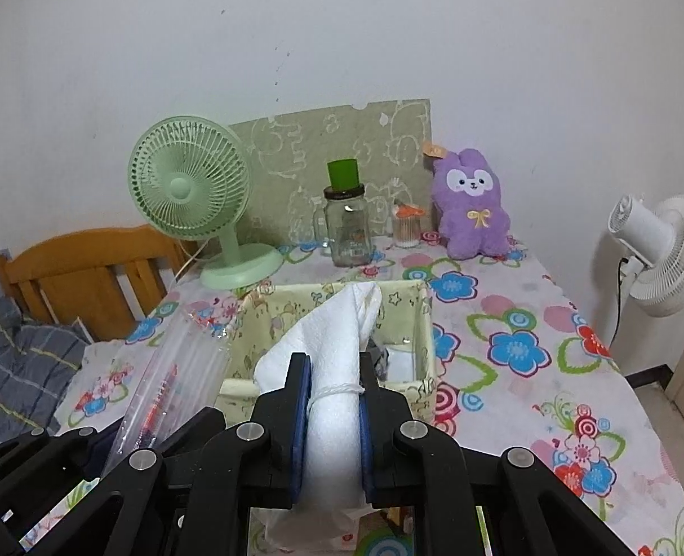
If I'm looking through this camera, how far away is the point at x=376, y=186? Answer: 0.702 m
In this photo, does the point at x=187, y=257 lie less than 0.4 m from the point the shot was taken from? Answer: no
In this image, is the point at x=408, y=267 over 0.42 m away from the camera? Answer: yes
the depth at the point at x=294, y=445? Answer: 0.075 m
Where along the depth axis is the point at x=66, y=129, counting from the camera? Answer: 0.637 m
